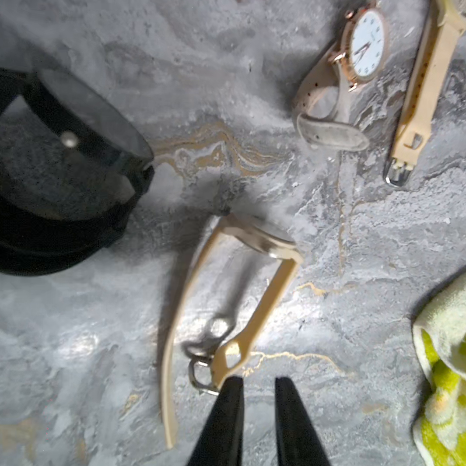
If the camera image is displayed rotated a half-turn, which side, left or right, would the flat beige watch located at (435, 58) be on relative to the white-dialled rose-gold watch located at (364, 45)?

left

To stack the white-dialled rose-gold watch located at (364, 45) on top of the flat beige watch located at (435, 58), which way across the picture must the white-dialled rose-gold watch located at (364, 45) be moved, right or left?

right

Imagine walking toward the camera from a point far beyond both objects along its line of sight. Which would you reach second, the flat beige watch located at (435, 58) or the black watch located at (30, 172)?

the black watch

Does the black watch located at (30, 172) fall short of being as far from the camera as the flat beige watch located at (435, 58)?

yes

